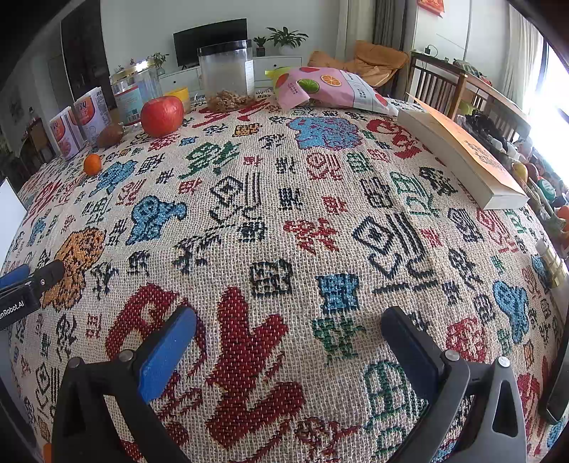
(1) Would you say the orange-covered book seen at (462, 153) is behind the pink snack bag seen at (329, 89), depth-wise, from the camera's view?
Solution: no
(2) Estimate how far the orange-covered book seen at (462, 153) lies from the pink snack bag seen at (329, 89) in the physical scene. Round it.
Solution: roughly 20 centimeters
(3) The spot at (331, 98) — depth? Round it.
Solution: roughly 26 centimeters
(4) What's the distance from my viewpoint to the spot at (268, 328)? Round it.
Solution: roughly 11 centimeters
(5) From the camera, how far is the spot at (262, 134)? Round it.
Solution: roughly 23 centimeters
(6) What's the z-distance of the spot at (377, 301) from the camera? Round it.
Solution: roughly 11 centimeters
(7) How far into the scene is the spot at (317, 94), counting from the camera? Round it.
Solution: roughly 25 centimeters
